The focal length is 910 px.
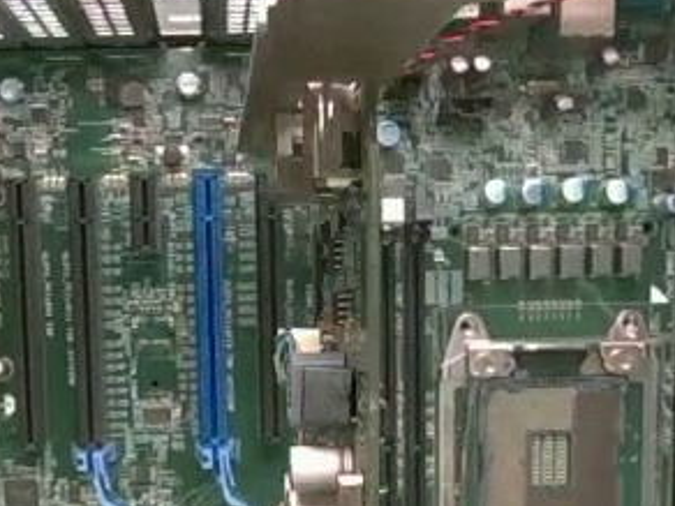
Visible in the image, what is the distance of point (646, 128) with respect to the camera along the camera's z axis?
0.326 m

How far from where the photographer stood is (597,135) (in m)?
0.324

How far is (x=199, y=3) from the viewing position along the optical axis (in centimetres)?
26.2

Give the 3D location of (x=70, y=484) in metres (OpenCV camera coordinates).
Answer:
(-0.091, 0.079, 0.299)

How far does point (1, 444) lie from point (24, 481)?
1.5 cm

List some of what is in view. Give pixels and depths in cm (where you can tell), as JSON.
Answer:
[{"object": "mobo", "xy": [528, 174], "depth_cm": 32.0}, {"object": "motherboard", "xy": [132, 361], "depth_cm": 30.3}, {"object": "edge-on gpu", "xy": [354, 33]}, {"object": "socket", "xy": [553, 463], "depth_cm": 32.0}]

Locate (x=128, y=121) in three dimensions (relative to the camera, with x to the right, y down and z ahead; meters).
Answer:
(-0.070, -0.044, 0.304)

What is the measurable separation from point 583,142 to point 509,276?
5.3 centimetres

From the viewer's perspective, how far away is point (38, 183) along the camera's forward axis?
0.983ft

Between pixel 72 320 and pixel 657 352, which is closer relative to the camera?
pixel 72 320

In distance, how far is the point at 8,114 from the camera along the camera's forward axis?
299 mm

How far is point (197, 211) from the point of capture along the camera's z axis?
30.0 cm

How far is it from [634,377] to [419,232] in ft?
0.307

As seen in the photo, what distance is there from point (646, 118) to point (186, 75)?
15.7 cm

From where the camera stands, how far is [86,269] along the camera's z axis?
29.3cm

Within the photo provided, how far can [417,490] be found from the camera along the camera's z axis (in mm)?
312
